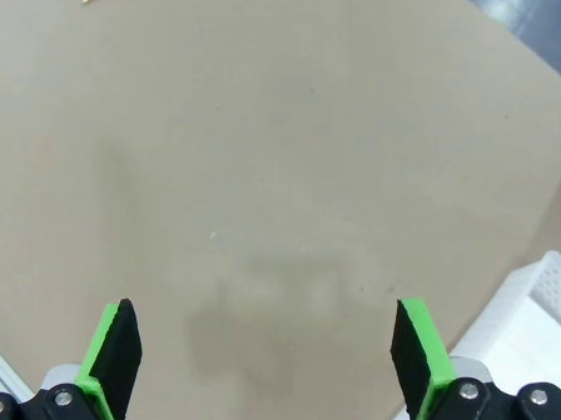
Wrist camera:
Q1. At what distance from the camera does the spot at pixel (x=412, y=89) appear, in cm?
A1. 41.3 cm from the camera.

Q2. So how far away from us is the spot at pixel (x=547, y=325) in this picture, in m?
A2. It's 0.372 m away.

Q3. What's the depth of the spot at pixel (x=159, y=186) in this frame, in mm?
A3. The spot at pixel (x=159, y=186) sits about 395 mm away.

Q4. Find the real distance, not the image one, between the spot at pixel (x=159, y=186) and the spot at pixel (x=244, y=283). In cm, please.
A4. I get 11.4 cm.

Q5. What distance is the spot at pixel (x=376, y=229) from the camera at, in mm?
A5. Its depth is about 390 mm.

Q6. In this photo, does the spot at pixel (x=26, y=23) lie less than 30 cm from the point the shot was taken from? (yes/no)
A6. No.

